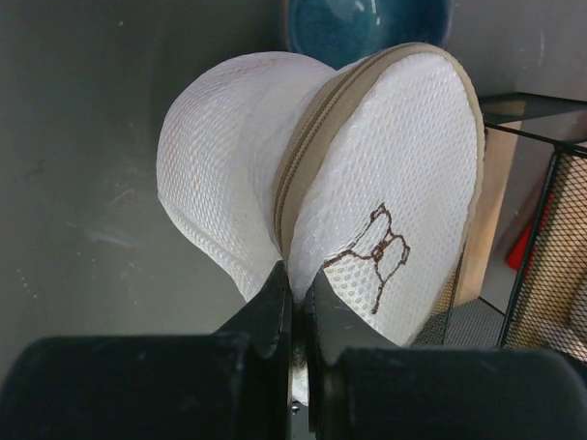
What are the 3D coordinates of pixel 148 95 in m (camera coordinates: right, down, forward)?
(-0.108, -0.093, 0.282)

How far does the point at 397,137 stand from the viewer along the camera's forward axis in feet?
0.493

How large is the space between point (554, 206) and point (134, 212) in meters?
0.324

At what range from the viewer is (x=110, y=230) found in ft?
1.016

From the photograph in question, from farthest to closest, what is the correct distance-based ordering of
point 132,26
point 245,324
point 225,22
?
point 225,22 > point 132,26 > point 245,324

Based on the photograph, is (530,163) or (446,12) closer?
(446,12)

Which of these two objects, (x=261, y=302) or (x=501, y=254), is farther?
(x=501, y=254)

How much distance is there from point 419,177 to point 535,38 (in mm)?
380

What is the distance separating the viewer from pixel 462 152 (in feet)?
0.590

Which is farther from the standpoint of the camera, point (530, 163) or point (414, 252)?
point (530, 163)

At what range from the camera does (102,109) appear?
0.273 m

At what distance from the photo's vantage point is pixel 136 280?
13.25 inches

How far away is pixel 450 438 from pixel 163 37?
0.995 feet

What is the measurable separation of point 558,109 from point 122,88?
0.389 meters

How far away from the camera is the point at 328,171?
0.132 metres

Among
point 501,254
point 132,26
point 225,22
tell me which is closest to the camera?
point 132,26

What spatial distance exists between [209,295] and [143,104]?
7.35 inches

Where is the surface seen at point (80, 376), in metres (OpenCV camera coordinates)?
(-0.018, 0.013, 0.032)

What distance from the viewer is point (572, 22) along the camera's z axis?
1.424 feet

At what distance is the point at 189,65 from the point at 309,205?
209 millimetres

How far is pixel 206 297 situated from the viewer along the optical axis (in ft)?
1.226

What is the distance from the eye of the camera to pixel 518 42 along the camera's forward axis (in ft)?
1.349

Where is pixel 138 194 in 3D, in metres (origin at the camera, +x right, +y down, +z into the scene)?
(-0.126, -0.020, 0.307)
